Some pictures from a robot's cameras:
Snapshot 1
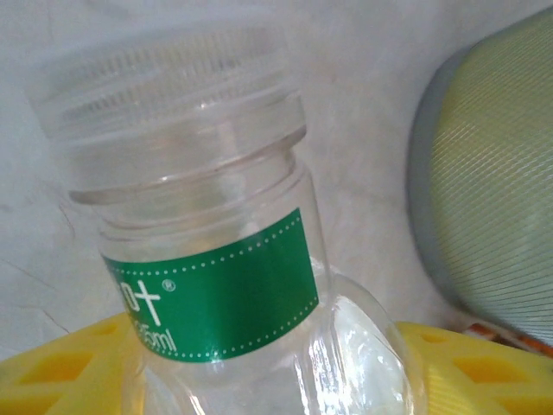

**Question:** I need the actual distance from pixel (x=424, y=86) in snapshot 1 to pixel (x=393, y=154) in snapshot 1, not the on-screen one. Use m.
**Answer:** 0.054 meters

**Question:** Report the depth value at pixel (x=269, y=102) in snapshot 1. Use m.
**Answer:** 0.169 meters

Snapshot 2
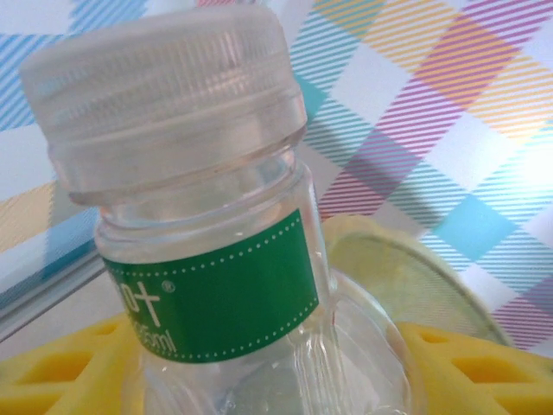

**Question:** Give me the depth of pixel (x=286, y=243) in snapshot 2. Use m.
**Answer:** 0.068 meters

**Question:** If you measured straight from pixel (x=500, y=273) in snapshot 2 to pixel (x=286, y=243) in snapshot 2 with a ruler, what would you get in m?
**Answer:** 0.602 meters

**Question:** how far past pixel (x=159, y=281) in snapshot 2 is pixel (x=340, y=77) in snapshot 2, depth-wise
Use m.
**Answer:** 0.443 meters

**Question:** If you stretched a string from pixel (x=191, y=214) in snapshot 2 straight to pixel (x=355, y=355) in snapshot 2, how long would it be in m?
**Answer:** 0.044 meters

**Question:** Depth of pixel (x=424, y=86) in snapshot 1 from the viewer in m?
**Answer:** 0.221 meters

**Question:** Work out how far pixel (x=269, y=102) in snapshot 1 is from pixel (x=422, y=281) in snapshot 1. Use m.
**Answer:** 0.155 meters

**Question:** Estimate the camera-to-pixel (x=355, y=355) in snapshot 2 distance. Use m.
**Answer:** 0.069 meters

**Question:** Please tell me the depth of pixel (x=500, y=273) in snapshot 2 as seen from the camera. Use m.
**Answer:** 0.538 meters

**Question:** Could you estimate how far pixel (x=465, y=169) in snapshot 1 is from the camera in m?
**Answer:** 0.179 meters

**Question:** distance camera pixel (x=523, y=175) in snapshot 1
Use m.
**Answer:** 0.154 meters

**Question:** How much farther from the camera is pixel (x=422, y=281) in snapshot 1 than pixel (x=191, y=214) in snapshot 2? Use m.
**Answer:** 0.161 meters

